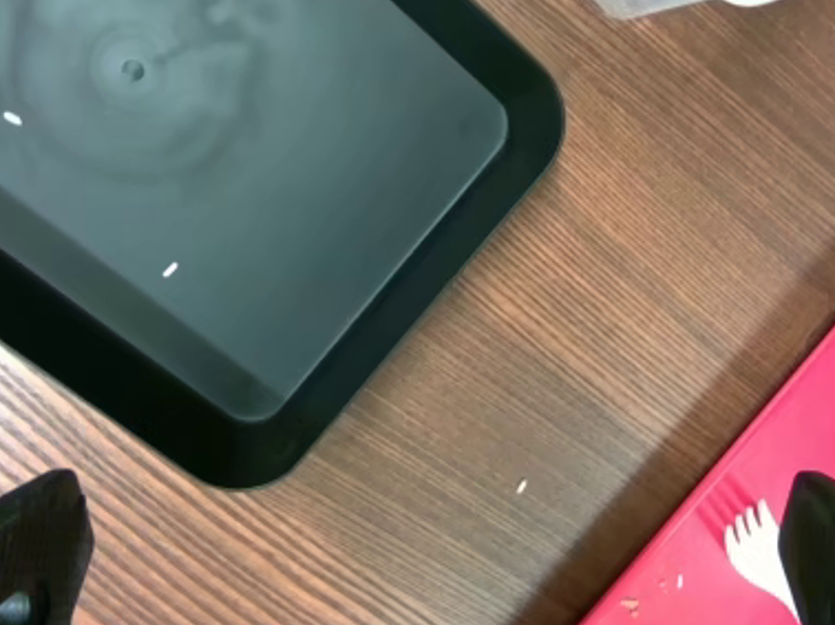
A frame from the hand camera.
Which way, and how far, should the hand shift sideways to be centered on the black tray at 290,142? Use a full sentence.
The lateral offset of the black tray at 290,142 from the gripper fingertips is 0.057 m left.
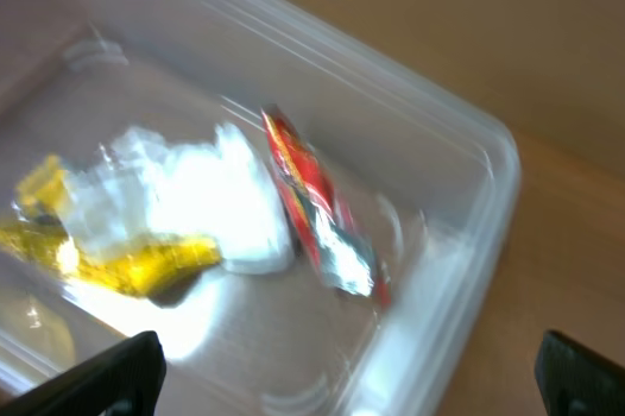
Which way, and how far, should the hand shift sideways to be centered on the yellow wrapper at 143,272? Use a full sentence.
The lateral offset of the yellow wrapper at 143,272 from the gripper fingertips is 0.117 m left.
